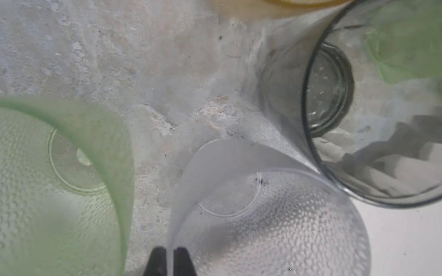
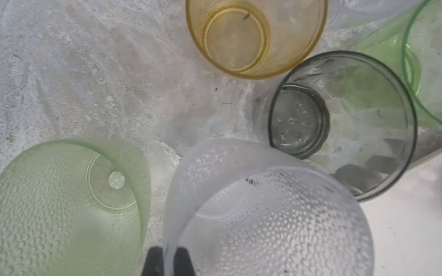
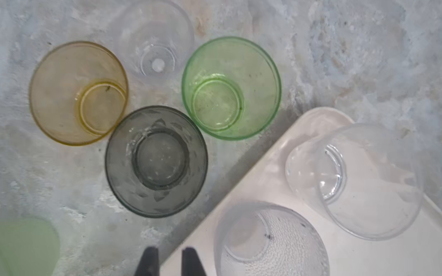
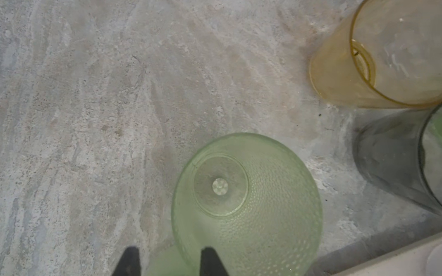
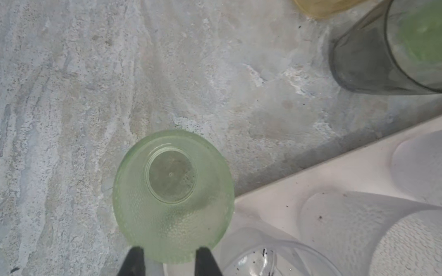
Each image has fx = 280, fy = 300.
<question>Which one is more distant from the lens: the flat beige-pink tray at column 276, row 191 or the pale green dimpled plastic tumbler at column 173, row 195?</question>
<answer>The flat beige-pink tray.</answer>
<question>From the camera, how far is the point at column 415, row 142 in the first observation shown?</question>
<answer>14.2 cm.</answer>
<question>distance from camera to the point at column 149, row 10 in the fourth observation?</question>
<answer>24.3 cm.</answer>
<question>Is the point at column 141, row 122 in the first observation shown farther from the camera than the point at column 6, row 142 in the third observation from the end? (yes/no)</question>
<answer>No.</answer>
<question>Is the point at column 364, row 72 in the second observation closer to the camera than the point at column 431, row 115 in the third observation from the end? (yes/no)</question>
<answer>Yes.</answer>
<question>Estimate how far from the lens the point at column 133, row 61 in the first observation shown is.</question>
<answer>16.0 cm.</answer>
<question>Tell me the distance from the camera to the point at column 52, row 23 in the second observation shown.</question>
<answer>20.6 cm.</answer>
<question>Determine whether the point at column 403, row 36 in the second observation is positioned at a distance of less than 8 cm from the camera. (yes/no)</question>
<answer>No.</answer>
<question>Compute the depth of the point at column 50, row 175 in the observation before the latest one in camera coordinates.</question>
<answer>23.0 cm.</answer>
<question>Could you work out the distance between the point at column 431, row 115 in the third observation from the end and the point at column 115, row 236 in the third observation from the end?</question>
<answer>33.4 cm.</answer>
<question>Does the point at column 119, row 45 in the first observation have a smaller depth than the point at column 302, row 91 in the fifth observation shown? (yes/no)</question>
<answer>Yes.</answer>
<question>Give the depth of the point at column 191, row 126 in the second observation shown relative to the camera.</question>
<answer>22.6 cm.</answer>
